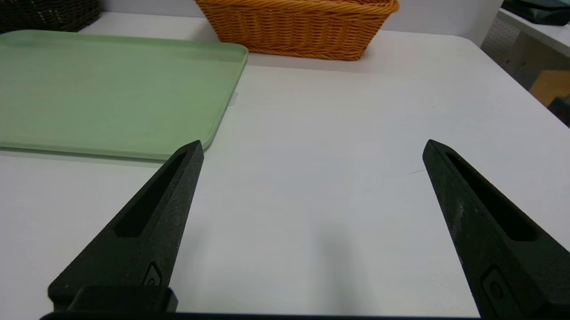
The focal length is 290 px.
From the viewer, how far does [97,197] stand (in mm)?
232

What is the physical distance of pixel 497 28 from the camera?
2.838 ft

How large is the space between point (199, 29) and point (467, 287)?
537mm

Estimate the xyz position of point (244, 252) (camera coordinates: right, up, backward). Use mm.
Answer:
(-30, -63, -202)

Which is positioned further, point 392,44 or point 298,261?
point 392,44

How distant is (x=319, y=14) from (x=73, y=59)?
13.80 inches

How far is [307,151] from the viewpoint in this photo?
284 mm

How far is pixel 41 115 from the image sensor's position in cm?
30.7

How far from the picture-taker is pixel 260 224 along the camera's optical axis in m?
0.22

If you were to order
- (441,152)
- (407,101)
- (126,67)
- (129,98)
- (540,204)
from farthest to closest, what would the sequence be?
(126,67), (407,101), (129,98), (540,204), (441,152)

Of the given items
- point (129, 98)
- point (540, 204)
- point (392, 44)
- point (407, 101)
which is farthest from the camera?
point (392, 44)

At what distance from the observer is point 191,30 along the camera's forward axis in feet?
1.68

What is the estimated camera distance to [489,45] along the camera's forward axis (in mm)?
882

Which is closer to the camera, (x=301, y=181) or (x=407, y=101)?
(x=301, y=181)

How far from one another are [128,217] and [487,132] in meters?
0.36

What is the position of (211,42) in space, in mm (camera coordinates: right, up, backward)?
(-117, 185, -446)

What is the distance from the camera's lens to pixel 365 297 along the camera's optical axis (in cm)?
18.2

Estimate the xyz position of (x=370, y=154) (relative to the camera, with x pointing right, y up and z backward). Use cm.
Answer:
(8.2, 0.7, -28.4)

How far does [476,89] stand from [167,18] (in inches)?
21.60

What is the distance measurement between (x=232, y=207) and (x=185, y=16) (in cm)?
49.8

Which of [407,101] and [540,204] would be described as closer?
[540,204]

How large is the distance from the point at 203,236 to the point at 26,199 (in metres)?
0.15

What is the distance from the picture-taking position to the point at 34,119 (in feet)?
0.99
